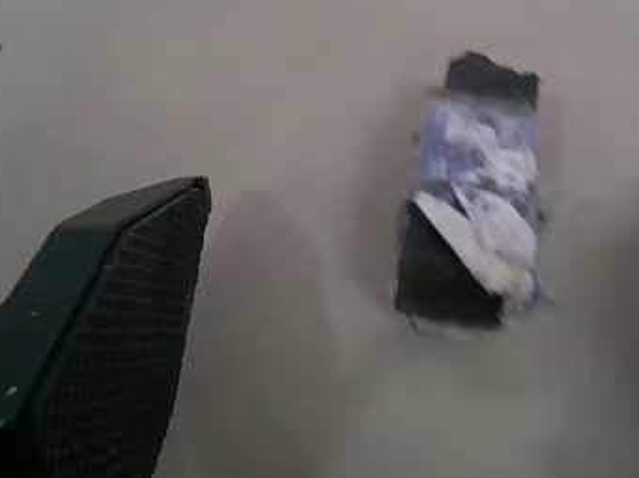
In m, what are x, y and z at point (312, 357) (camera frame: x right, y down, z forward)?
(-0.001, 0.016, 0.101)

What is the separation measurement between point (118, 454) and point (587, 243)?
0.222 feet

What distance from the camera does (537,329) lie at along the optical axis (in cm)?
9.9

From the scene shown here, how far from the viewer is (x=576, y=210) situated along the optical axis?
0.348 feet

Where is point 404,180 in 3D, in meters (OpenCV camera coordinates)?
(0.013, -0.009, 0.113)

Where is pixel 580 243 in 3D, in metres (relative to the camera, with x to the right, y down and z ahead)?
(0.038, 0.001, 0.104)

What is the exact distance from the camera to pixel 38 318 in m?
0.07

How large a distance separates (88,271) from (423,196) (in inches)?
1.65

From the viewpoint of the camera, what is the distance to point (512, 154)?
0.10 m

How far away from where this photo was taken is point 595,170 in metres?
0.11

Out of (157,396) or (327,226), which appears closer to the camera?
(157,396)

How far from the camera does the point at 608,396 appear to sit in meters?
0.09

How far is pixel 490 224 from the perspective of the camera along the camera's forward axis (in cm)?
9.0

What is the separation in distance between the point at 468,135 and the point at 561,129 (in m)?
0.02

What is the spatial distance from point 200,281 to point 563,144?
0.192 ft

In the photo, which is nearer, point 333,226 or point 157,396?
point 157,396

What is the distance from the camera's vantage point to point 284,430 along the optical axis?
0.315 feet

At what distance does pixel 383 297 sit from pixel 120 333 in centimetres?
4.1

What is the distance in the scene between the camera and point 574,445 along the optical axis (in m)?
0.09
